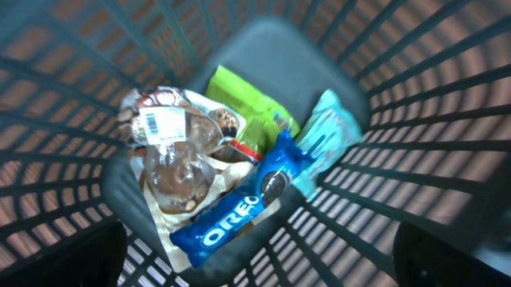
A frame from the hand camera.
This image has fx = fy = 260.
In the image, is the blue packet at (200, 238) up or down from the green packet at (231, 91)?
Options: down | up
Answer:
down
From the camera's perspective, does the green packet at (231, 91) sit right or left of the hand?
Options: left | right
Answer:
left
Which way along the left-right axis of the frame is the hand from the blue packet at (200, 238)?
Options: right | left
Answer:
right
